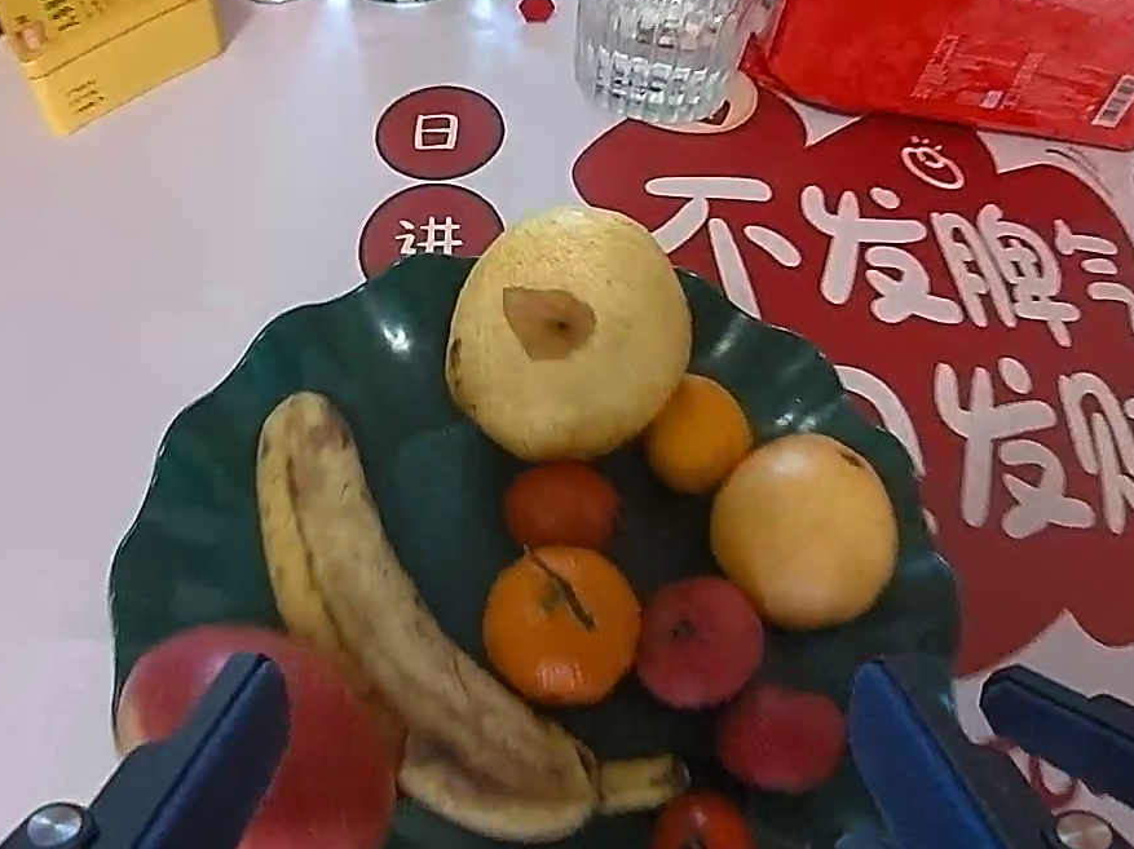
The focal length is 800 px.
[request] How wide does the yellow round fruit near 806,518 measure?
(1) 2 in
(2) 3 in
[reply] 1
